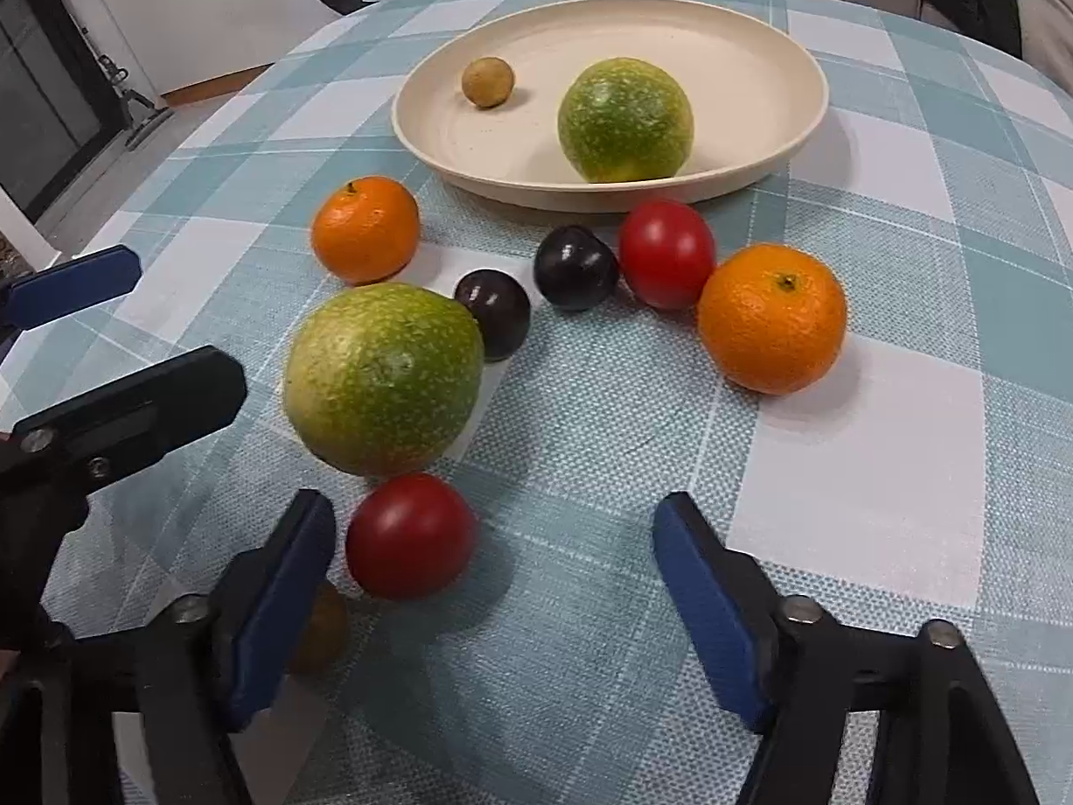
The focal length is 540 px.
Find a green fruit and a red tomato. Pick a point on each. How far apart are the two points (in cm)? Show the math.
Green fruit: at (625, 119), depth ≈ 15.4 cm
Red tomato: at (411, 537), depth ≈ 10.9 cm
Difference in the image plane ≈ 12.9 cm
Depth difference = 15.4 - 10.9 = 4.5 cm
Total distance = sqrt(difference in the image plane^2 + depth difference^2) = sqrt(12.9^2 + 4.5^2) = 13.7 cm
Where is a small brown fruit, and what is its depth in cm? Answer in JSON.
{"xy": [323, 629], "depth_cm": 10.9}
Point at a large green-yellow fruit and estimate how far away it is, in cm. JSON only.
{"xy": [380, 375], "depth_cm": 11.0}
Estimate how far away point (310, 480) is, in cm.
15.3
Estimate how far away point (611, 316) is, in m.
0.16
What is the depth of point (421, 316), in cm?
11.7
